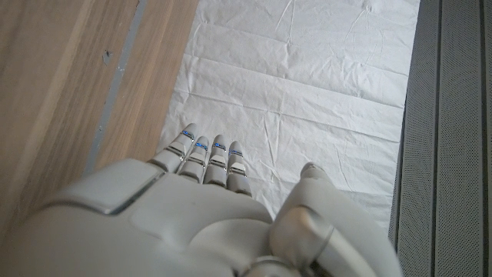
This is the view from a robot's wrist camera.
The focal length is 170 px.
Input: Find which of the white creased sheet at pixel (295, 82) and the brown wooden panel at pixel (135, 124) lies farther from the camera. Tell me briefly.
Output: Farther: the white creased sheet
